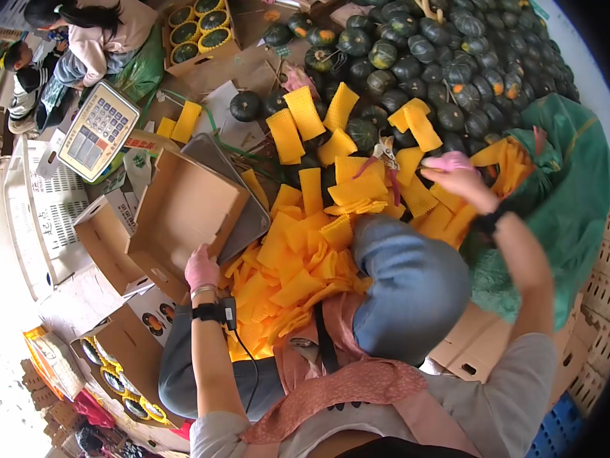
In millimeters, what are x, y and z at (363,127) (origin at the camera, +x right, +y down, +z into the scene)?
(153, -253, 536)

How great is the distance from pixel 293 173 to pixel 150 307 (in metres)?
0.59

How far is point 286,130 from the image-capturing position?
22.26 inches

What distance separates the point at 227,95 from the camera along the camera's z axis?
606 millimetres

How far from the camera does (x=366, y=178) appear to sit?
1.805 ft

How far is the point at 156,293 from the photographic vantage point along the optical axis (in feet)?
2.06

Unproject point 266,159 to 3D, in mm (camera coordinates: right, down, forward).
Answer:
(-111, -203, 660)

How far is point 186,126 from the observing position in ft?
2.03

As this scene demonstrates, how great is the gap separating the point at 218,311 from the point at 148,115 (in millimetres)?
723

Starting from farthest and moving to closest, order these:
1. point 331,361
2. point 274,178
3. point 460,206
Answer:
point 274,178 > point 460,206 > point 331,361

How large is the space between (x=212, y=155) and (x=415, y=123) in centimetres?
55.1

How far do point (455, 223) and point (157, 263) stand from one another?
2.831 feet

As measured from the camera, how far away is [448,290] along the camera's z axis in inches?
9.97

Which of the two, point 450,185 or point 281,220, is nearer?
point 450,185

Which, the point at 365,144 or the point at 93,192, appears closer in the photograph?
the point at 365,144

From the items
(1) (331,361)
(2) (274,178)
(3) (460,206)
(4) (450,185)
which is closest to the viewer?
(4) (450,185)

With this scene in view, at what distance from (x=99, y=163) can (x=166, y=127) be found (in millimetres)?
321

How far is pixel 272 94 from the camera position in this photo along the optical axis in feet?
1.95

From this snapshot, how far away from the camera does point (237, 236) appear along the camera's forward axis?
2.003 ft

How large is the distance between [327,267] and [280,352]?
0.790ft

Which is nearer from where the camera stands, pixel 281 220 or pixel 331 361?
pixel 331 361

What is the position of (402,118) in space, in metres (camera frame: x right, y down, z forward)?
(0.269, -0.296, 0.542)

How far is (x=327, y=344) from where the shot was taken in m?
0.46
